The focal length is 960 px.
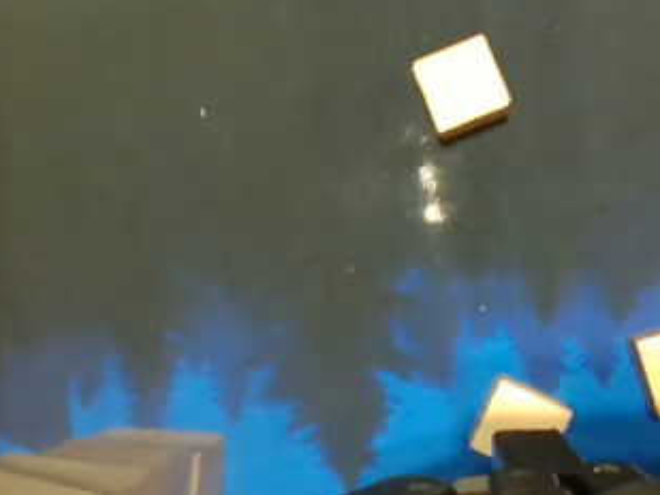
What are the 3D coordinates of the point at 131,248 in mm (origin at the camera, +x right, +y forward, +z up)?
(-86, 422, 0)

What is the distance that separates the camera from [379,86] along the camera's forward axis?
412 mm

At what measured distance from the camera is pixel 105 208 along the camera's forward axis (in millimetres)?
424

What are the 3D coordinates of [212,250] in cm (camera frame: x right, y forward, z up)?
(-5.0, 41.7, -0.1)

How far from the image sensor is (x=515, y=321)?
1.311ft

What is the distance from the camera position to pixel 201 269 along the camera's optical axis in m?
0.42

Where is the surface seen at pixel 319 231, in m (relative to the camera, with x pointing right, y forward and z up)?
(-0.005, 0.412, 0.007)

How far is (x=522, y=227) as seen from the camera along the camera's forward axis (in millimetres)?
401

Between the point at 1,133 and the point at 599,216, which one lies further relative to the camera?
the point at 1,133

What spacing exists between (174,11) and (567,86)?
0.17 metres

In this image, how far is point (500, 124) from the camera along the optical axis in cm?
40.5

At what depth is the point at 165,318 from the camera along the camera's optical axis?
41.8 centimetres

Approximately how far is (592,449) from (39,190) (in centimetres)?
26.0

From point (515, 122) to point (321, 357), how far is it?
0.423 ft

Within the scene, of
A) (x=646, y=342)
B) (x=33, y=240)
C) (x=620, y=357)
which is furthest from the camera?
(x=33, y=240)

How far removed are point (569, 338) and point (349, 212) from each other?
4.17 inches

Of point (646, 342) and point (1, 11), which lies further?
point (1, 11)

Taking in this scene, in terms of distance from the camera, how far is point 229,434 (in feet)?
1.35

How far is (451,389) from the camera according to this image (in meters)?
0.40

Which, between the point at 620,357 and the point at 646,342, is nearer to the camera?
the point at 646,342

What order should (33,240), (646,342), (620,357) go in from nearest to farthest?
(646,342) → (620,357) → (33,240)

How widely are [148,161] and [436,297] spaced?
0.453 feet

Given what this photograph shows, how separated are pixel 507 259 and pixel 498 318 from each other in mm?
25
